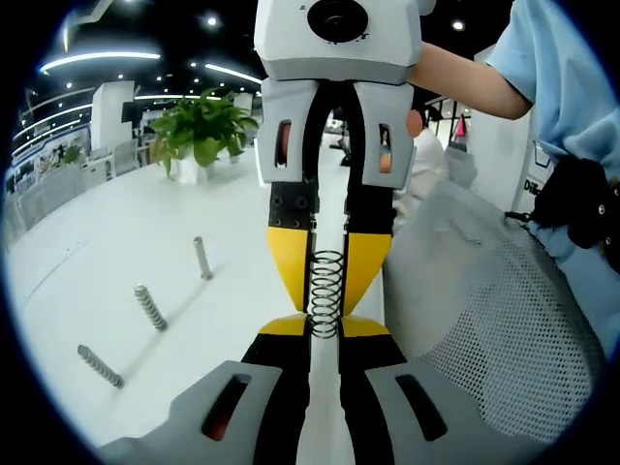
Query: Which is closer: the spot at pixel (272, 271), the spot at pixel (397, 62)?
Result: the spot at pixel (397, 62)
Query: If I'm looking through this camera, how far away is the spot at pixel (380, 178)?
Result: 92 millimetres
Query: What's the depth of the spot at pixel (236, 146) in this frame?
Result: 597 millimetres
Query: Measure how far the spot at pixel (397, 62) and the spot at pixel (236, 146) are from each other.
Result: 640 millimetres
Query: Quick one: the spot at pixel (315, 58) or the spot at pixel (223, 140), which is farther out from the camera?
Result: the spot at pixel (223, 140)
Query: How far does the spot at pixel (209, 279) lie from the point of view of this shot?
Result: 232 millimetres
